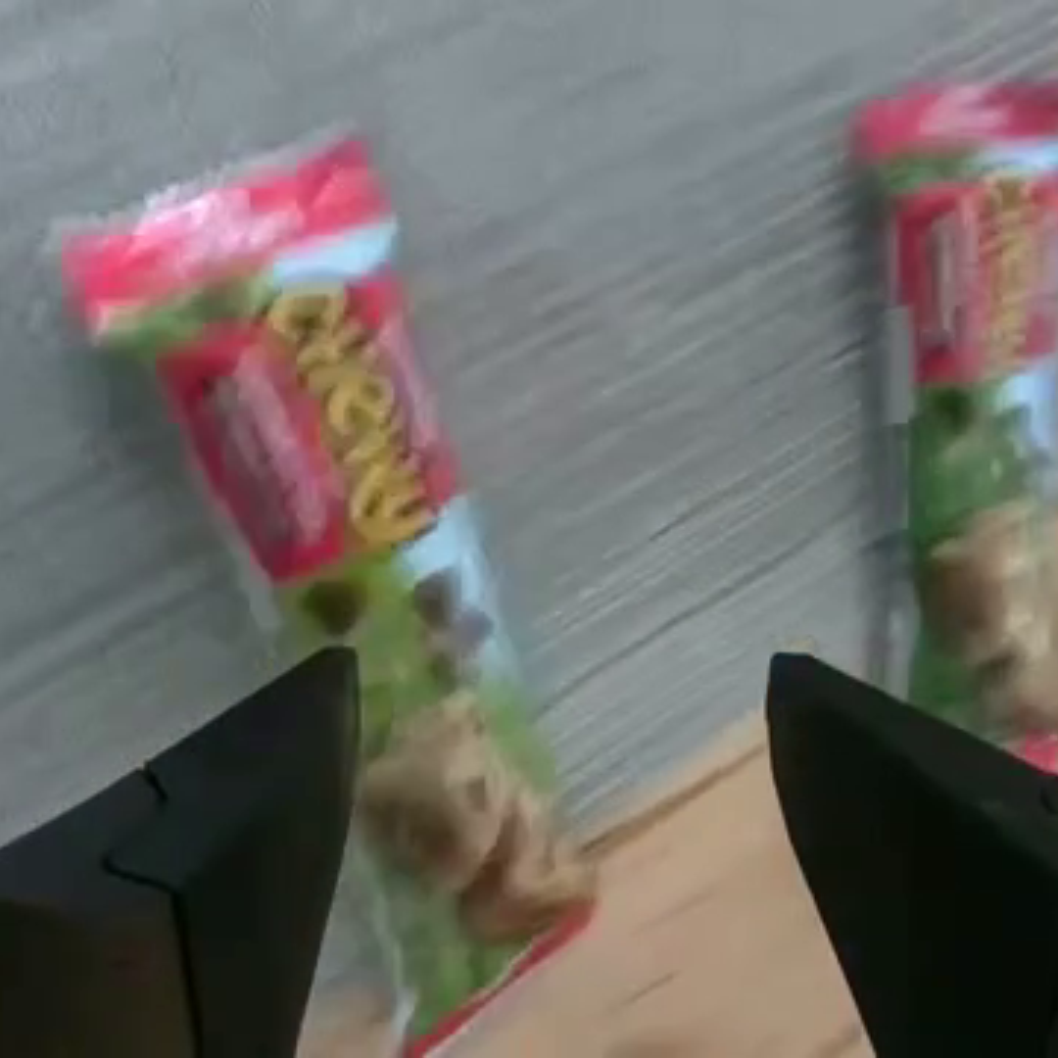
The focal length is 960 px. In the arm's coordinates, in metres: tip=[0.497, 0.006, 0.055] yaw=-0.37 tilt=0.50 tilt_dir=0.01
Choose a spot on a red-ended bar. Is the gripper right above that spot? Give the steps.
Red-ended bar: pixel (345, 530)
Spot straight below the gripper: (509, 663)
Offset right in the picture ≈ -0.022 m
Offset up in the picture ≈ 0.019 m
Picture right, in the arm's axes = (cos(yaw), sin(yaw)) = (cos(-0.37), sin(-0.37)) = (0.932, -0.362)
Picture up, in the arm's axes = (-sin(yaw), cos(yaw)) = (0.362, 0.932)
Move = offset right * picture right + offset up * picture up = -0.022 * (0.932, -0.362) + 0.019 * (0.362, 0.932) = (-0.014, 0.026) m
Target = tip + move = (0.497, 0.006) + (-0.014, 0.026) = (0.483, 0.032) m
Length of the move = sqrt((-0.014)^2 + 0.026^2) = 0.030 m
Lined up (within 0.02 m)? 0.030 >= 0.02, so no
